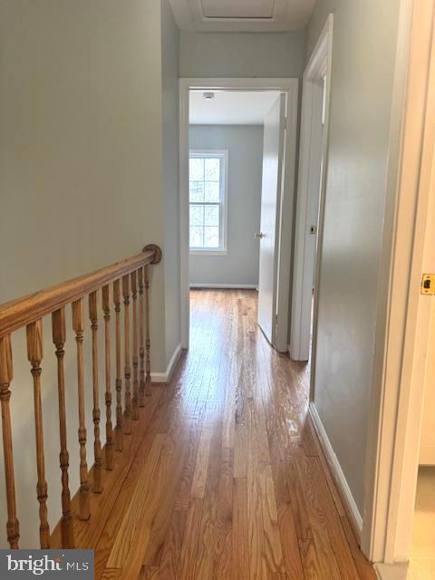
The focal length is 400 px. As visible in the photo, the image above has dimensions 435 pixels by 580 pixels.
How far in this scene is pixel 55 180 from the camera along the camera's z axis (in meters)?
2.60

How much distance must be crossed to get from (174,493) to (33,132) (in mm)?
2277

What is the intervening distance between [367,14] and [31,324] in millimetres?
1601

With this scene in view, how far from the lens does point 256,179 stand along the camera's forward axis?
6.21 m

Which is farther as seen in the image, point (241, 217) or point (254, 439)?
point (241, 217)

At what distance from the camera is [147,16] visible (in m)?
2.42

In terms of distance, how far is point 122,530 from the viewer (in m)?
1.48

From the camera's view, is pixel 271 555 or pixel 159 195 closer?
pixel 271 555

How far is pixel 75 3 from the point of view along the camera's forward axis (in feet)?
8.02

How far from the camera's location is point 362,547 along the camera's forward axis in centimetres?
139

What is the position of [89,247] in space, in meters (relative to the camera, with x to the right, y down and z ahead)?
(-0.84, -0.28, 2.65)

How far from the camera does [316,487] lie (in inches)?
68.5

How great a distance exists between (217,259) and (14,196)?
4058mm

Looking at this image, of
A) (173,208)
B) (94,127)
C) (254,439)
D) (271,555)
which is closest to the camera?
(271,555)

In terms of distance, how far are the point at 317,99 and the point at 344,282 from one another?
184cm

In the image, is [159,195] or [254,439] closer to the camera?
[254,439]

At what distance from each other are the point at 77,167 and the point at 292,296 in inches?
73.8

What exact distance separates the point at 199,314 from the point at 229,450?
2887mm

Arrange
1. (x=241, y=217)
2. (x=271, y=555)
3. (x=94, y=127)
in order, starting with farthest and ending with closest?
(x=241, y=217) → (x=94, y=127) → (x=271, y=555)

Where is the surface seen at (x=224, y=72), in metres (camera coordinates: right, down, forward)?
(0.05, -1.66, 3.07)

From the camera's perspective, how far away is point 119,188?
8.50 feet

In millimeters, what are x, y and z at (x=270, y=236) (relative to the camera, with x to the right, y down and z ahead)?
(484, -484, 3688)

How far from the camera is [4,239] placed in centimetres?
268
